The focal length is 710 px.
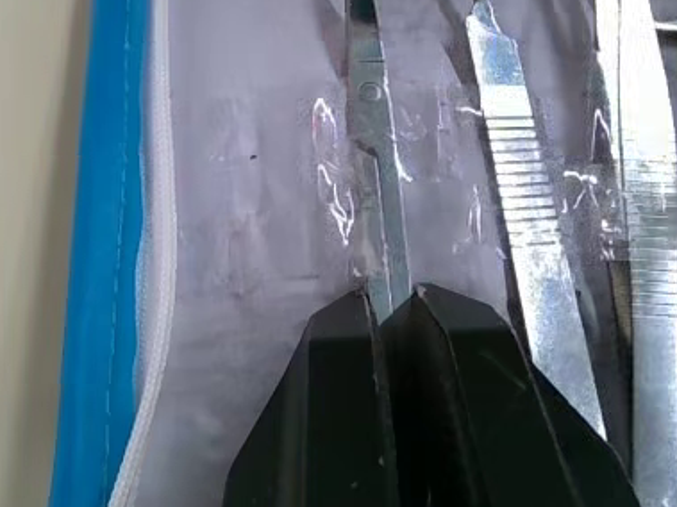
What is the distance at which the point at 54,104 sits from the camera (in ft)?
0.43

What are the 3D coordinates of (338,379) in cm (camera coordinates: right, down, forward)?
(0.0, 1.2, 7.0)

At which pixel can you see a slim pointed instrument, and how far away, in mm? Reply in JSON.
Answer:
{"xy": [363, 81], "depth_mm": 119}

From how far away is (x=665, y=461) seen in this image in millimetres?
94

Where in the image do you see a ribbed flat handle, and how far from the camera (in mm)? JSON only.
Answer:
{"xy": [518, 154], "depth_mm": 111}

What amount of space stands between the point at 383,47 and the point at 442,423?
0.243ft

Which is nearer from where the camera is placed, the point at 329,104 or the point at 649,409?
the point at 649,409

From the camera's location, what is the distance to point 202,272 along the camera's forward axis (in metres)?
0.11

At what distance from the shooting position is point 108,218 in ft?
0.38

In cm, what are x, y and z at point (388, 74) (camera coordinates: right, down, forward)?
(0.9, -3.1, 12.0)

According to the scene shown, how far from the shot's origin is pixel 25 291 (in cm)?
12.0

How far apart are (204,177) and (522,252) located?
53 mm

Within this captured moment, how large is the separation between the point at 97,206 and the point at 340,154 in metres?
0.04

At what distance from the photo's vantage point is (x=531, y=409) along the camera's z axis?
6.6cm

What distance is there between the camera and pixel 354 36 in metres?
0.12

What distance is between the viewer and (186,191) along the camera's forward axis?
116 millimetres

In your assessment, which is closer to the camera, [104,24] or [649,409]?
[649,409]
